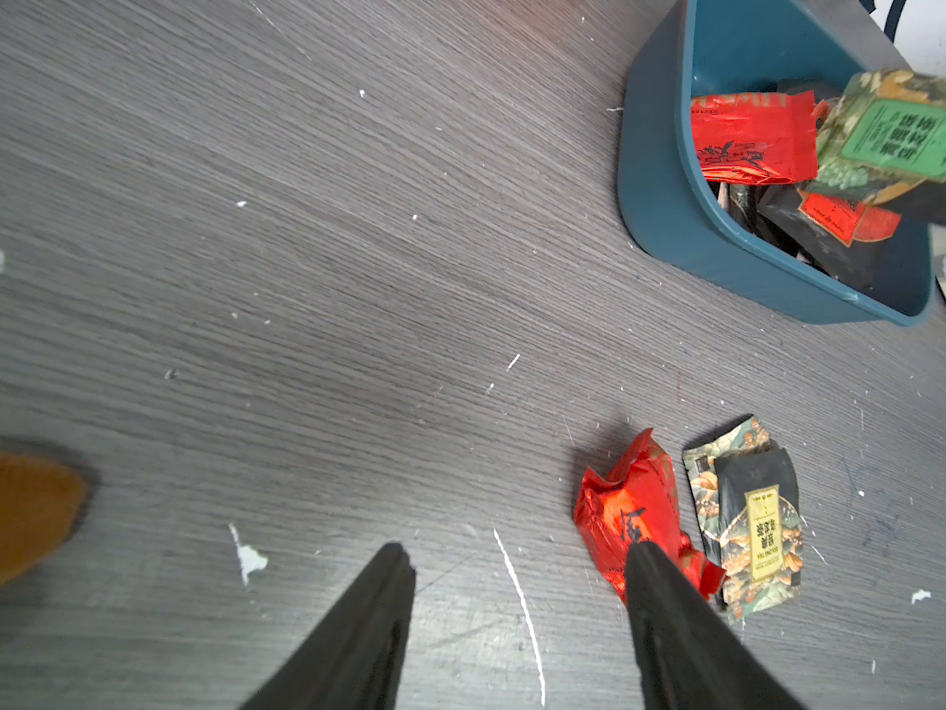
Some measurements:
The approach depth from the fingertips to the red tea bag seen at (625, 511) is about 71mm.
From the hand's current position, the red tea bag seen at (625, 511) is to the right.
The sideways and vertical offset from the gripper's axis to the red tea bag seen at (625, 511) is 55mm to the right and 61mm down.
